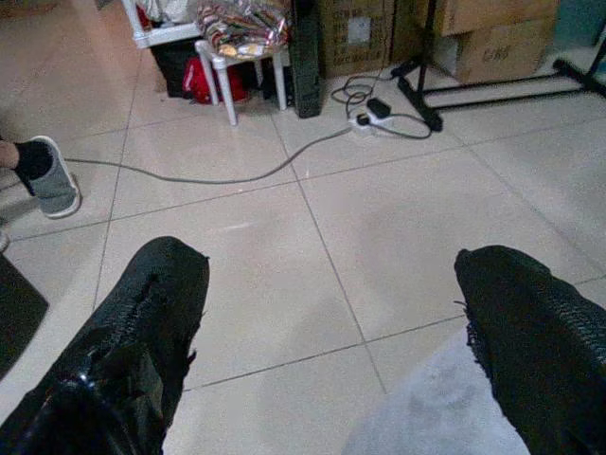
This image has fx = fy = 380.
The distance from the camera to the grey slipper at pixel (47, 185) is 109.3 centimetres.
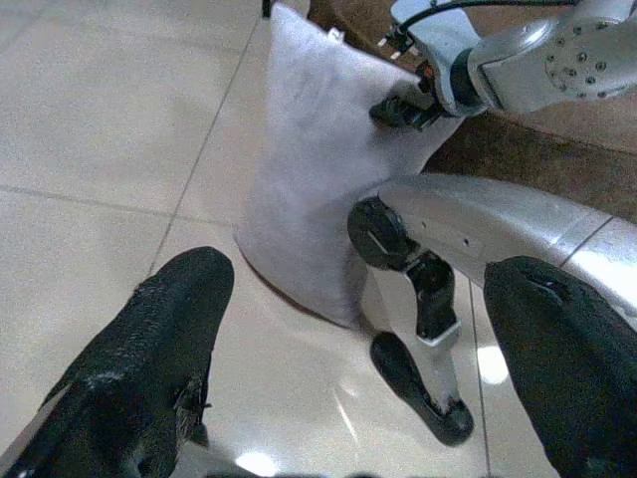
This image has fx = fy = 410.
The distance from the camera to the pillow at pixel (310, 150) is 48.8 centimetres.
